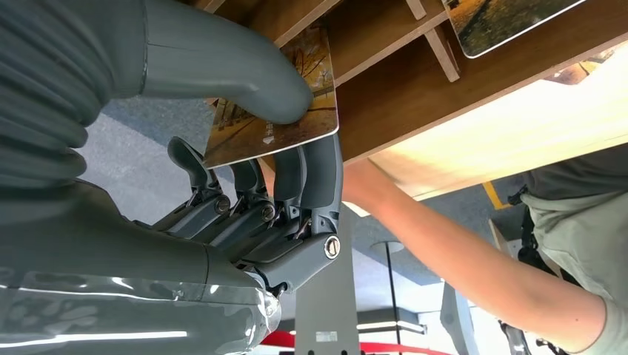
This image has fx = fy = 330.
**what depth is point (517, 303) at
Round it. Tell me briefly.**
Approximately 41 cm.

